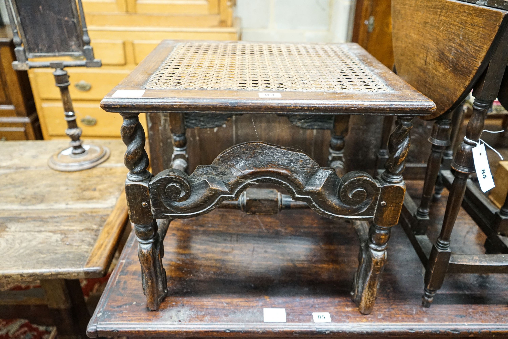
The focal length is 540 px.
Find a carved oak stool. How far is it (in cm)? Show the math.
Position in the image: (263, 162)
Edges: (121, 131), (408, 144)
Span in the image = √((408 − 121)² + (144 − 131)²) = 287 px
Actual span ≈ 41.9 cm
Depth = focal length × actual span ÷ span in the image = 540 × 41.9 ÷ 287 = 78.8 cm
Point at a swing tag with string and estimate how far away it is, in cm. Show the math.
Position in the image: (483, 163)
Edges: (482, 130), (484, 192)
Span in the image = √((484 − 482)² + (192 − 130)²) = 62 px
Actual span ≈ 8.8 cm
Depth = focal length × actual span ÷ span in the image = 540 × 8.8 ÷ 62 = 76.6 cm
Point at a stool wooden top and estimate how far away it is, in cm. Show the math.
Position in the image: (263, 81)
Edges: (113, 88), (433, 103)
Span in the image = √((433 − 113)² + (103 − 88)²) = 320 px
Actual span ≈ 47.1 cm
Depth = focal length × actual span ÷ span in the image = 540 × 47.1 ÷ 320 = 79.5 cm
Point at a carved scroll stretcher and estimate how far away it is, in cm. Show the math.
Position in the image: (263, 170)
Edges: (151, 182), (383, 186)
Span in the image = √((383 − 151)² + (186 − 182)²) = 232 px
Actual span ≈ 33.7 cm
Depth = focal length × actual span ÷ span in the image = 540 × 33.7 ÷ 232 = 78.4 cm
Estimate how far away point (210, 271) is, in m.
0.962
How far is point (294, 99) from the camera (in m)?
0.726
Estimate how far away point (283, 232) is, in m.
1.080
